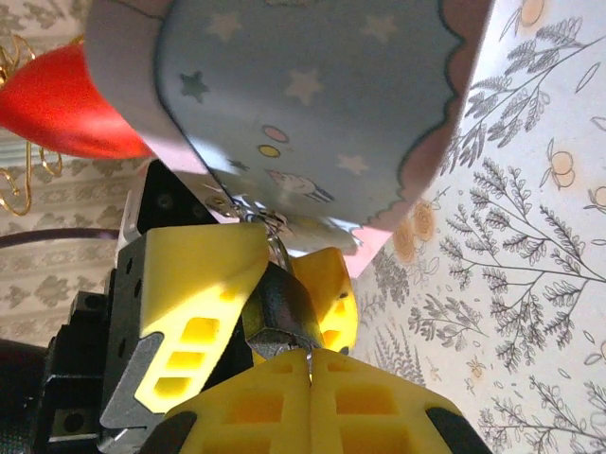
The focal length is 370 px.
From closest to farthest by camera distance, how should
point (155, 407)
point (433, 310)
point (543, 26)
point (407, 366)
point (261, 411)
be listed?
point (261, 411), point (155, 407), point (543, 26), point (433, 310), point (407, 366)

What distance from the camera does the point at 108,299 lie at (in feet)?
0.485

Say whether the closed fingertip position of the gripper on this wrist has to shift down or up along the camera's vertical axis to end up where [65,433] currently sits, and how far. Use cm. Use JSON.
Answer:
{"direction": "down", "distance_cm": 3.3}

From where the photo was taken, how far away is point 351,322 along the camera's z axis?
0.129m

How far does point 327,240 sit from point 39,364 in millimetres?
162

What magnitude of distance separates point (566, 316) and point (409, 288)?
0.152 meters

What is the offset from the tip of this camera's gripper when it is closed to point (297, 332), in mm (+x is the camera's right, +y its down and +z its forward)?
(-3, -6, 11)

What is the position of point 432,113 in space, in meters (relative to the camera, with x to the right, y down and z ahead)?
(0.019, -0.017, 0.055)

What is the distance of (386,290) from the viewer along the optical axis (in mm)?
349

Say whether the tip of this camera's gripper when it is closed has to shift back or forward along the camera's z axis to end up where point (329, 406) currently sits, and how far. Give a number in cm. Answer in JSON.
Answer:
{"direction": "back", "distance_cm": 2.9}

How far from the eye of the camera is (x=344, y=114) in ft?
0.191

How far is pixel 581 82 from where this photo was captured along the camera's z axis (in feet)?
0.408

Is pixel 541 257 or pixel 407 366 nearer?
pixel 541 257

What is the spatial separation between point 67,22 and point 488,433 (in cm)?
68.6

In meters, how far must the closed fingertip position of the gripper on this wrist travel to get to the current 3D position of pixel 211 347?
0.032

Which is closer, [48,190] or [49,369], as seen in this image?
[49,369]

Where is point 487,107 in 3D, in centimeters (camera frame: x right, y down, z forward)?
(8.6, -5.7, 17.4)

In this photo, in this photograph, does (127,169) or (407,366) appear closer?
(407,366)

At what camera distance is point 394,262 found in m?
0.319

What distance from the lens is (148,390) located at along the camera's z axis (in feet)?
0.348

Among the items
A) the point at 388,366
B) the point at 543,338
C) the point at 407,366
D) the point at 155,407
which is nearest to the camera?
the point at 155,407

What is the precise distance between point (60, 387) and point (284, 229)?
9.6 centimetres

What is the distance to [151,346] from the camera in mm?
98

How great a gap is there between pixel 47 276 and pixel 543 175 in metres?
0.929

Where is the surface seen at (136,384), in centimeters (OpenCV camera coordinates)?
(-4.8, 4.5, 10.3)

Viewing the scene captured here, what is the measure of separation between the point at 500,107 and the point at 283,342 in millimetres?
142

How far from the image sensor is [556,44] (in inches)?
5.20
